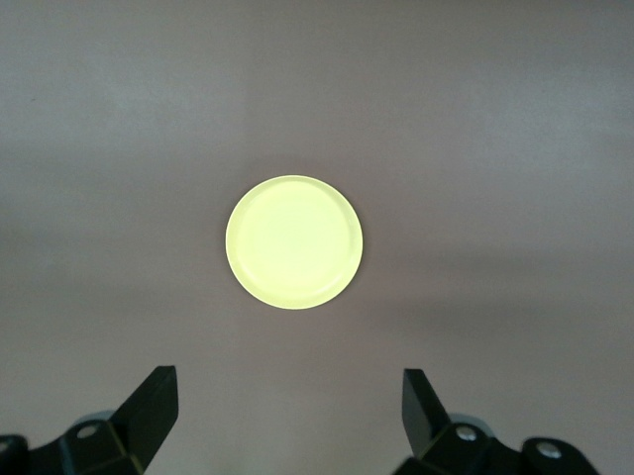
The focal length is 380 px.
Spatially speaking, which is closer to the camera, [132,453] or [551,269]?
[132,453]

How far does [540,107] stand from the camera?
49.3 cm

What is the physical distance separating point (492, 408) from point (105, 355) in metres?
0.584

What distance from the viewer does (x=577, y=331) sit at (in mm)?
551

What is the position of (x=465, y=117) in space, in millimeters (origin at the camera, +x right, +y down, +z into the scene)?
(189, -159, 496)

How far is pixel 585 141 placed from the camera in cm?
50.1

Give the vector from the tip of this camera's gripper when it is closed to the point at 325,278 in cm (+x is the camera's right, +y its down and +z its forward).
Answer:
(1.9, -0.5, 37.3)

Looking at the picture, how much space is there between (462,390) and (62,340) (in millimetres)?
594

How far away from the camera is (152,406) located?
0.126 metres

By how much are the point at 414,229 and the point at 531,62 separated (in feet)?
0.841

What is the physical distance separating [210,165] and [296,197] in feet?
0.400

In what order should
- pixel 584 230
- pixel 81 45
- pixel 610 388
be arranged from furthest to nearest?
pixel 610 388
pixel 584 230
pixel 81 45

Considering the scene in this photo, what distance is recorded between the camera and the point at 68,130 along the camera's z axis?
0.499 m

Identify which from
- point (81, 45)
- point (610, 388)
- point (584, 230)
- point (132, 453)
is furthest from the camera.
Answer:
point (610, 388)

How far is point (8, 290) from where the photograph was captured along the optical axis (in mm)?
540

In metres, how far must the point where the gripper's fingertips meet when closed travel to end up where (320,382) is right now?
0.434

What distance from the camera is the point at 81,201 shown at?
517 millimetres

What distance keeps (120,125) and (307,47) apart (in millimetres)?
263

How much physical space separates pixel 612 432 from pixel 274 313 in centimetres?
54.5

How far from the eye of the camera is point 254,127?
1.637ft

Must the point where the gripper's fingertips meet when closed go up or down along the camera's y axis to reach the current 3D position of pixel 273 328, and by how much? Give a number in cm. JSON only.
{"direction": "down", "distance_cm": 6.9}

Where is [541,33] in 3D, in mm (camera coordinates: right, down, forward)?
(278, -258, 476)

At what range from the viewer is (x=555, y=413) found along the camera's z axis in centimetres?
57.5

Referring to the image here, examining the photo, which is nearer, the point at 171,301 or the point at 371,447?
the point at 171,301

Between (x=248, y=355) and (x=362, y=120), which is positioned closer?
(x=362, y=120)

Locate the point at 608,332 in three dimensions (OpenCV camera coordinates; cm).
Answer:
(42.0, 13.5, 55.1)

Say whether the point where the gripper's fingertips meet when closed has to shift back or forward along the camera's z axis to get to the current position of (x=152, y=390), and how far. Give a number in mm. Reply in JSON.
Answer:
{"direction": "back", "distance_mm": 36}
